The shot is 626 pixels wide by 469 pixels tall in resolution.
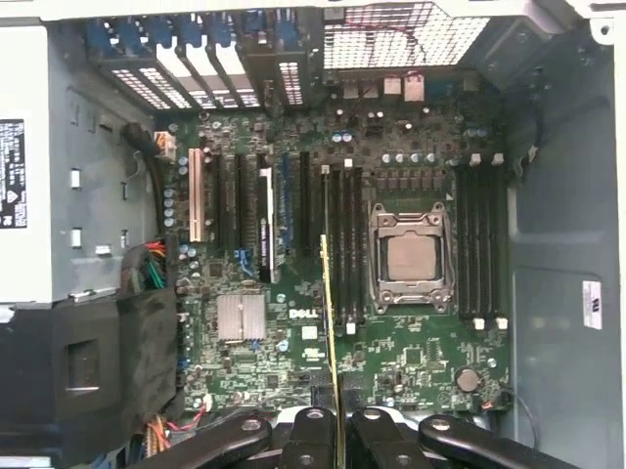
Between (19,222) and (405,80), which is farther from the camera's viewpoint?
(405,80)

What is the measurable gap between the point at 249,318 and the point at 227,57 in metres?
0.218

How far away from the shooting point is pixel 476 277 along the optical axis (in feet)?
1.175

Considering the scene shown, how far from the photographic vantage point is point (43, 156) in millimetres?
225

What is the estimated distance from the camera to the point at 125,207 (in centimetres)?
31.3

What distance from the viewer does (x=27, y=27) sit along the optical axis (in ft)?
0.735

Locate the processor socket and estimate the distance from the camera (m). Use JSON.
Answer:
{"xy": [411, 256], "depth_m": 0.355}

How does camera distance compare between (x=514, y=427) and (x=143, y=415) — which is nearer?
(x=143, y=415)

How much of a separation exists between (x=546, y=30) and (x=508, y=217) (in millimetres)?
173

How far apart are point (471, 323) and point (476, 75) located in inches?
8.69

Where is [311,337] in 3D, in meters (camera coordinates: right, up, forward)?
(0.000, -0.092, 0.365)

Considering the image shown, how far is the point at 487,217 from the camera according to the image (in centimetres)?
35.9

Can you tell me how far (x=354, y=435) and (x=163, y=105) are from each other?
0.332 meters

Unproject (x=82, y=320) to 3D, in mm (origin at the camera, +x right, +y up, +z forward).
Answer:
(-140, -50, 235)

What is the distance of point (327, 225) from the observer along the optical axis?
362mm

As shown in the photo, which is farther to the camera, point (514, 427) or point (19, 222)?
point (514, 427)

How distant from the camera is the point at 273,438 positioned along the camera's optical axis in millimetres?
102

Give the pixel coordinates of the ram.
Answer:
(330, 313)

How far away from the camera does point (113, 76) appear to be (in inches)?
11.21
